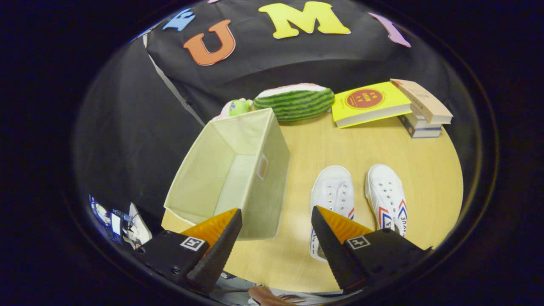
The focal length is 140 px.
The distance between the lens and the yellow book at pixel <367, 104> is 337 mm.
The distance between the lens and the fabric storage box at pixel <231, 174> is 392 mm.
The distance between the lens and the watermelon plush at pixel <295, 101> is 392 mm.
